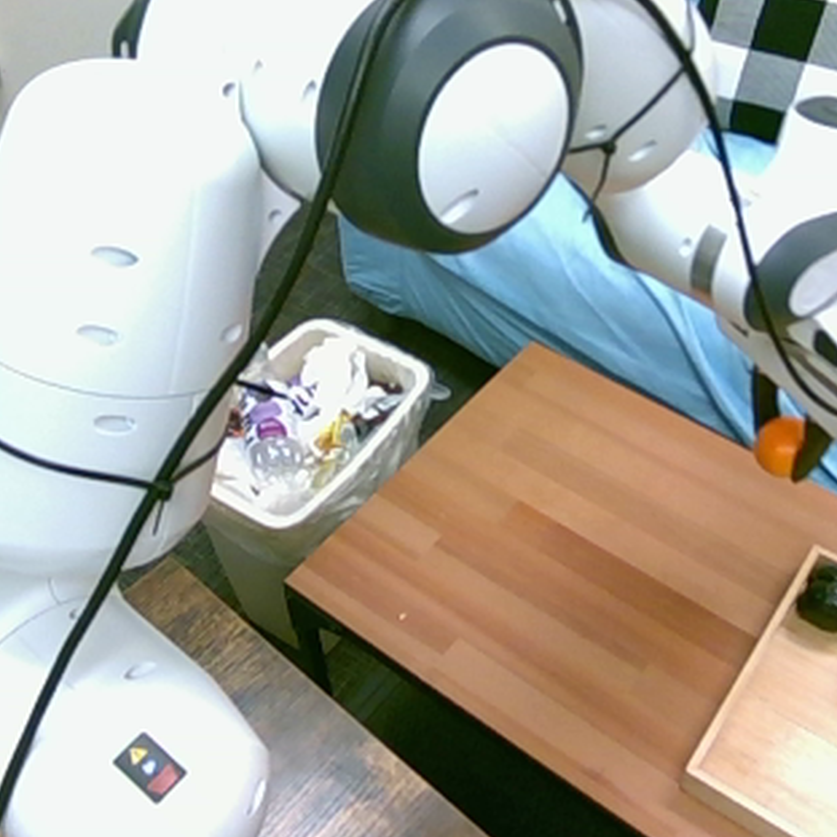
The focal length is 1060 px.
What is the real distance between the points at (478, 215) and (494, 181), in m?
0.016
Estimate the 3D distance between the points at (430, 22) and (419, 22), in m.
0.004
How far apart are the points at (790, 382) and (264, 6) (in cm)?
62.1
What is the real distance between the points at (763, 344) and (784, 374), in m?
0.034
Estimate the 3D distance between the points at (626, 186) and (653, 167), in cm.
2.2
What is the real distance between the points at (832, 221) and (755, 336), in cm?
21.1
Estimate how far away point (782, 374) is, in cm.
90.5
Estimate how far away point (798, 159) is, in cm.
73.4
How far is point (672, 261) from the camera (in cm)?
76.4
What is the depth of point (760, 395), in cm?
96.6
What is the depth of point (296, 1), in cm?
40.3
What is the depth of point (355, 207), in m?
0.412
